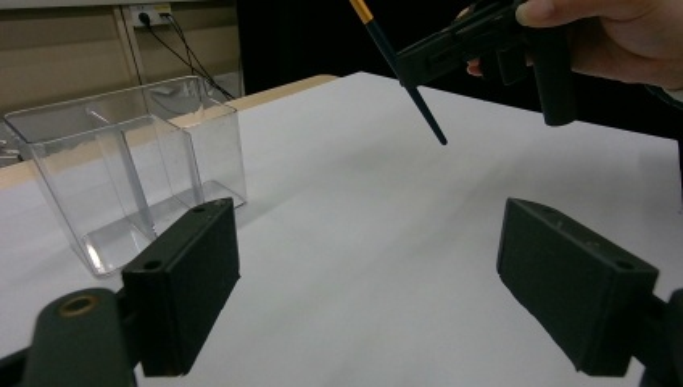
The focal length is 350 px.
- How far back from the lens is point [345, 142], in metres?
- 0.431 metres.
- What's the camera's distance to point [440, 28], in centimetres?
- 114.1 centimetres.
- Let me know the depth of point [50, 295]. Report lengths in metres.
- 0.219 metres.
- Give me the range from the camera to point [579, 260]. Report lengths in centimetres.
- 7.3 centimetres.
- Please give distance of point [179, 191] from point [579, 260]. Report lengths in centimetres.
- 24.6 centimetres.
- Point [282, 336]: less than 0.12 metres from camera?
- Nope.
